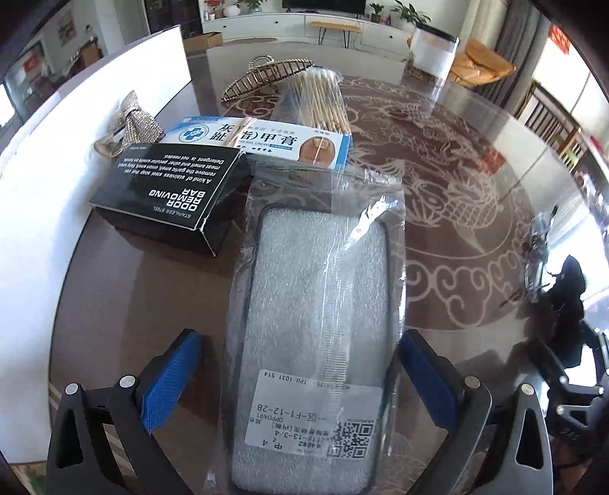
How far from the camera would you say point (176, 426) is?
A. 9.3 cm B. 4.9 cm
A
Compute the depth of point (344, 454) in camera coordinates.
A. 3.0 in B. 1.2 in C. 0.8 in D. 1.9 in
A
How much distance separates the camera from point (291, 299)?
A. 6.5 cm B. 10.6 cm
B
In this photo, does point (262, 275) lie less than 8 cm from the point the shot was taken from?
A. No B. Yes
A
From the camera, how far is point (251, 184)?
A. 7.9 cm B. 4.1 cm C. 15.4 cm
C
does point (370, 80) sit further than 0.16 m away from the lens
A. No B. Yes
B
